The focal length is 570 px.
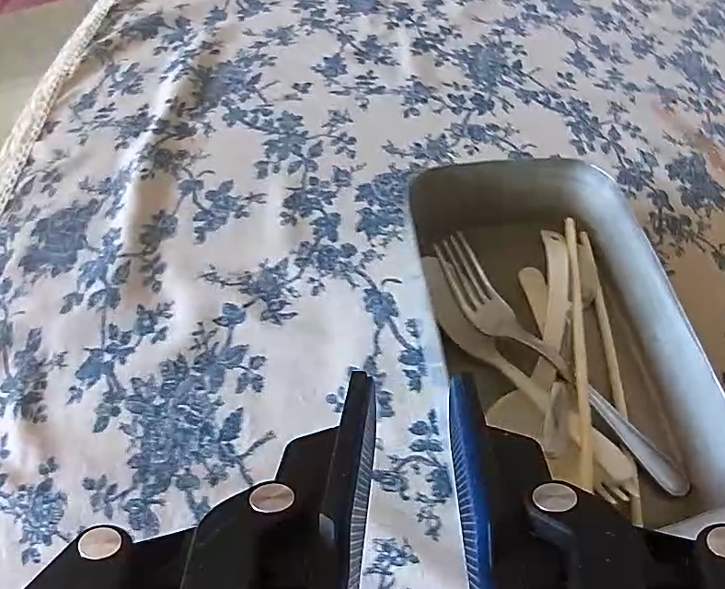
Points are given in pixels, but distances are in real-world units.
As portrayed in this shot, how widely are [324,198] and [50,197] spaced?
21.3 cm

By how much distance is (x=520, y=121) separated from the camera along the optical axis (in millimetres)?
414

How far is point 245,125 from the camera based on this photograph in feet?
1.364

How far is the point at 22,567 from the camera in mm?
221

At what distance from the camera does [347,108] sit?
42.5cm

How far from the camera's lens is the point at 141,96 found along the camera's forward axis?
449mm

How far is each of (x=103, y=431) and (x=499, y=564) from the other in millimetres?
252

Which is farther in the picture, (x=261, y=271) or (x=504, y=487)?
(x=261, y=271)

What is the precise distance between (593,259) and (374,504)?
199mm

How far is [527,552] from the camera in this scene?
76 mm

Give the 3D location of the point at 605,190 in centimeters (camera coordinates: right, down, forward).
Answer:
(13.9, -5.9, 29.9)

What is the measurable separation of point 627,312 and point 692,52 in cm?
40.0

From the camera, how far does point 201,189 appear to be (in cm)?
37.6

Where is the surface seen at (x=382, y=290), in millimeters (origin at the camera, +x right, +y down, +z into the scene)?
(11, -2, 319)

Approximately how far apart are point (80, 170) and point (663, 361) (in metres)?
0.417

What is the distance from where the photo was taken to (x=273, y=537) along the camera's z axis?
7.8 centimetres

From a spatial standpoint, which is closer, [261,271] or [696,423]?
[696,423]

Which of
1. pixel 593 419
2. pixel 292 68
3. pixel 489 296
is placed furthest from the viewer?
pixel 292 68

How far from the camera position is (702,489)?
0.756ft

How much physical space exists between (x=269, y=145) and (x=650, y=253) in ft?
0.892

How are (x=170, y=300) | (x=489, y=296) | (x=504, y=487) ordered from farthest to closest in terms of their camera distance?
(x=170, y=300), (x=489, y=296), (x=504, y=487)

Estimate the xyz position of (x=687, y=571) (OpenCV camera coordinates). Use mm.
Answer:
(46, 42, 66)

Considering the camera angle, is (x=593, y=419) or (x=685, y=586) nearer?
(x=685, y=586)
